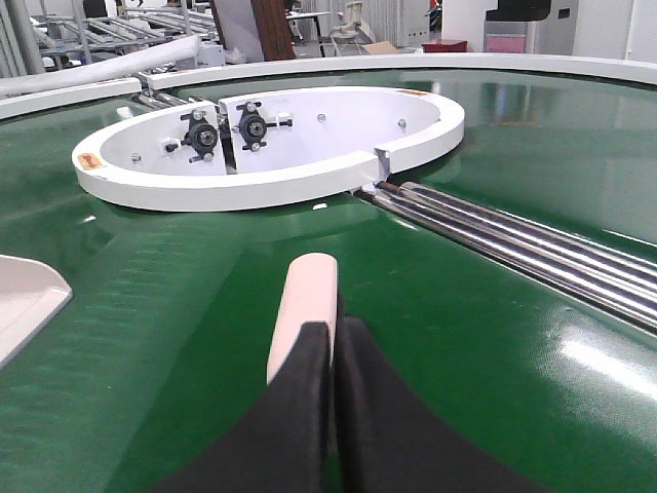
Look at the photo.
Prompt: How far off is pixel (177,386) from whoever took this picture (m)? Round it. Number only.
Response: 0.35

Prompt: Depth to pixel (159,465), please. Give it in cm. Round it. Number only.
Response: 30

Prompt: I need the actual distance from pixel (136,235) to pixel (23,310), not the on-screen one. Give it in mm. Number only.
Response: 153

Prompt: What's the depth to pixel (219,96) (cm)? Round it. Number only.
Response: 138

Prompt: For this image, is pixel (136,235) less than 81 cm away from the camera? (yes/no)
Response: yes

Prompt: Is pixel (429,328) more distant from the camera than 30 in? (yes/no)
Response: no

